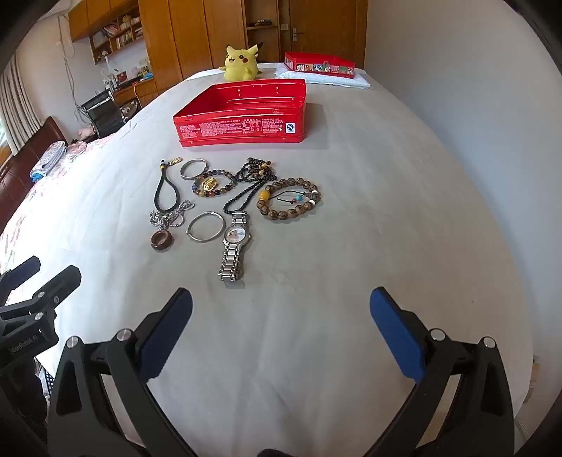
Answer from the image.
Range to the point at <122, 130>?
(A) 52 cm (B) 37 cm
A
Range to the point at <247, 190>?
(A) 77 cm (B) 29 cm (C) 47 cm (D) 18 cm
B
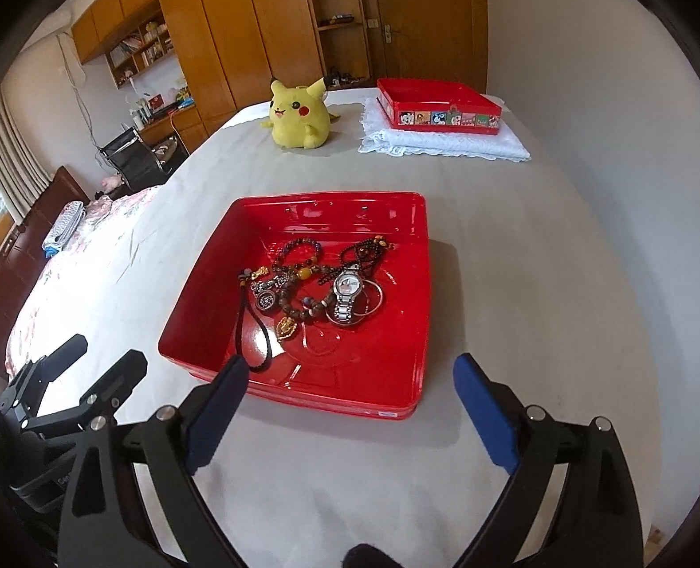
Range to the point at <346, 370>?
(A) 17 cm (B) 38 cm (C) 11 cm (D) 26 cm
D
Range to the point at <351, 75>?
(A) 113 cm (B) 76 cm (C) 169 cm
C
